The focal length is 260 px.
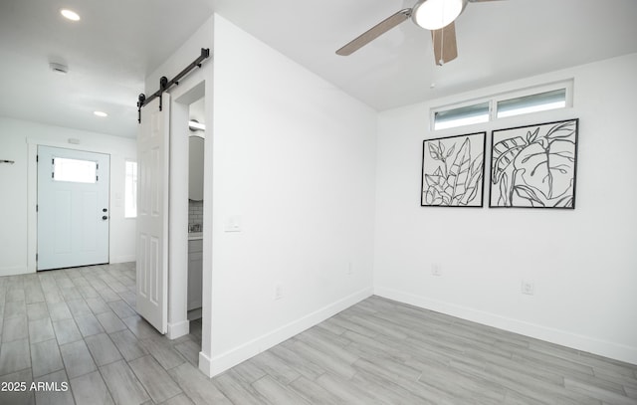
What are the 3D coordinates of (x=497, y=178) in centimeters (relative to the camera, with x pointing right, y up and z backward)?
(190, 25, -279)

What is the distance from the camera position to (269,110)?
2.25 metres

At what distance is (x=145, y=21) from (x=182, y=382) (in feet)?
8.52

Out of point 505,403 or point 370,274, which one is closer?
point 505,403

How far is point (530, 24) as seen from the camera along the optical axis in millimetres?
1891

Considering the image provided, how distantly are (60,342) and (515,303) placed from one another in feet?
14.1

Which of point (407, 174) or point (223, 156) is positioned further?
point (407, 174)

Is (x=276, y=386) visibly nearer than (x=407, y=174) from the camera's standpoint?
Yes

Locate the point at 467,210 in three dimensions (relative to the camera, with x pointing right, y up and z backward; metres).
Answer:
(1.70, -0.09, -3.00)

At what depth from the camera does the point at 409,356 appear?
86.8 inches

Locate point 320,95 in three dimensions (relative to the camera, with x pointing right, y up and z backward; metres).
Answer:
(0.03, 1.14, -2.79)

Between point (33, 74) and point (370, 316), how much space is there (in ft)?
14.6

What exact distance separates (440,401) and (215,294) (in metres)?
1.67

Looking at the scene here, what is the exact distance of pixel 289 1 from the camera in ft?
5.68

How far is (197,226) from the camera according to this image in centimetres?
327

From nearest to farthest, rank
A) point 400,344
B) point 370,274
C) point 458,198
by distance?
point 400,344
point 458,198
point 370,274

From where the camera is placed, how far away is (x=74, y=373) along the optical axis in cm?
190

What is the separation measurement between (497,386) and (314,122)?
104 inches

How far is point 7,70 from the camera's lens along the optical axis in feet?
8.77

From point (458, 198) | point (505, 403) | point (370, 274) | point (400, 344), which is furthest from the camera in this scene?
point (370, 274)

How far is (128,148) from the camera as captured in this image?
5441 millimetres

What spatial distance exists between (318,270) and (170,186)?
5.40ft

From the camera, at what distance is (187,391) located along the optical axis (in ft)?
5.66
